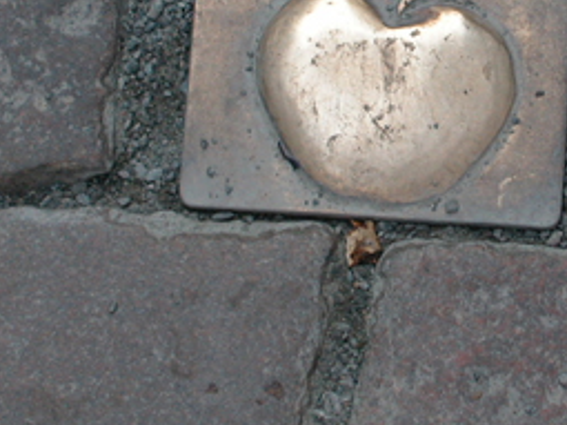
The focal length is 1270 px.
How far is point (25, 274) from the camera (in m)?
0.397
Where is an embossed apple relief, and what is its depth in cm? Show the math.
Location: (385, 90)
Edges: (259, 74), (512, 105)
Apparent span = √((512 - 259)² + (105 - 74)²) = 255 px
Actual span ≈ 8.0 cm
Distance = focal length × actual span / apparent span = 1270 × 8.0 / 255 = 39.8 cm
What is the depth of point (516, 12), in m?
0.405
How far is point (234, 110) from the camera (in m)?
0.402
